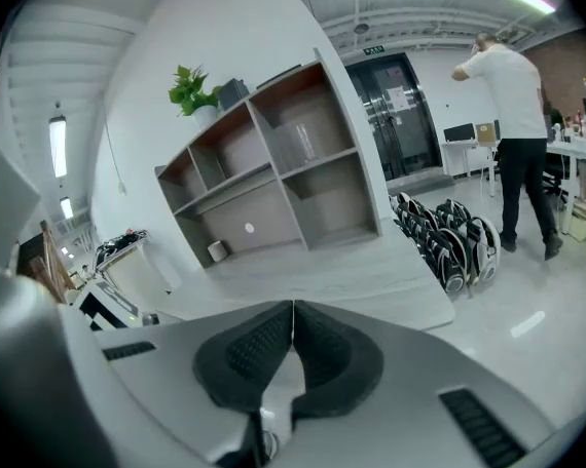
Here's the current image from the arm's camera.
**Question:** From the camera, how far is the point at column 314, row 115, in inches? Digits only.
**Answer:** 18.0

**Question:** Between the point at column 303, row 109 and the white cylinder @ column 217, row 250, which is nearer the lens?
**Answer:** point at column 303, row 109

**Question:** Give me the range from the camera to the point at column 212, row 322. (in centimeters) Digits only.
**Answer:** 7.1

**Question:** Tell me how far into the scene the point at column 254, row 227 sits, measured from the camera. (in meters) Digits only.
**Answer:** 0.749

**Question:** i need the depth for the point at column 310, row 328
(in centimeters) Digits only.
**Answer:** 8.8

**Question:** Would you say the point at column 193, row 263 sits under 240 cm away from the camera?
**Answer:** Yep.

